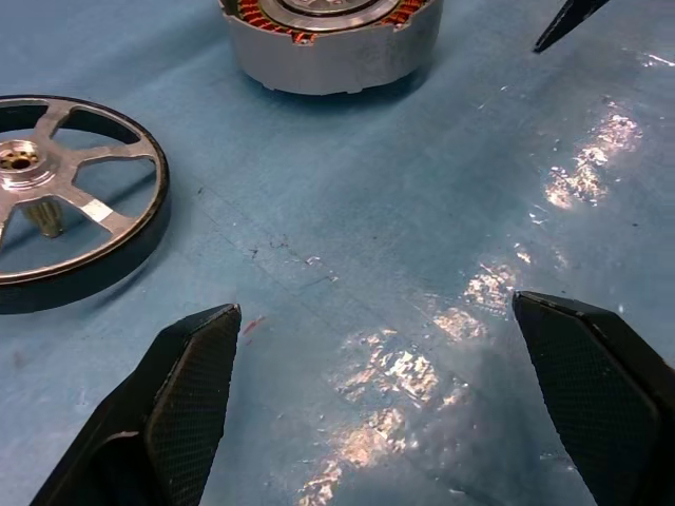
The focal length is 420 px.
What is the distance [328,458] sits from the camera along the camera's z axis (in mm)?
110

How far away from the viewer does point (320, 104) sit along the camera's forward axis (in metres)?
0.178

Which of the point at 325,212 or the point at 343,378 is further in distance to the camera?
the point at 325,212

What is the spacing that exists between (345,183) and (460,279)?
2.16 inches

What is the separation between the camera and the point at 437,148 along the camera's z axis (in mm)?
163

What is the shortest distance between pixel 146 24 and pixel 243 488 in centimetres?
22.4

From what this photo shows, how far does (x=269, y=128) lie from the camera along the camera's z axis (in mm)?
172

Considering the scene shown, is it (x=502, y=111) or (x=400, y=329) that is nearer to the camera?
(x=400, y=329)

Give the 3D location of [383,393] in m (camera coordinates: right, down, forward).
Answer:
(0.013, 0.039, 0.117)

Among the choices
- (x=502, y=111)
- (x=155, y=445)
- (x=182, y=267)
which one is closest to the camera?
(x=155, y=445)

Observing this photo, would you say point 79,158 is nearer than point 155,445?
No

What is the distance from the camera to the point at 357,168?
0.522 feet

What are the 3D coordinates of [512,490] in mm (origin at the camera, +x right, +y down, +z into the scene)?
(45, 60, 106)

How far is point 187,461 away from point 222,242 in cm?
8.4

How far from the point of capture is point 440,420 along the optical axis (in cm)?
11.4

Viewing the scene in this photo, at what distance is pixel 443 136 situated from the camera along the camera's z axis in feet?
0.547

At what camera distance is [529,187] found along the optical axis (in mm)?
153

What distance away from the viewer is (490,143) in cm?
16.4

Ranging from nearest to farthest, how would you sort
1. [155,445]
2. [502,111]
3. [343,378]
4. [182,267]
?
[155,445], [343,378], [182,267], [502,111]

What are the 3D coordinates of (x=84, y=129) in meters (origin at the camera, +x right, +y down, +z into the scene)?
(-0.100, -0.051, 0.163)

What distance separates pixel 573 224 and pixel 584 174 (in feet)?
0.083

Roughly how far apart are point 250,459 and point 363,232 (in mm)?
78

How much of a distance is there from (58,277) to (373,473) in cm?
10.1
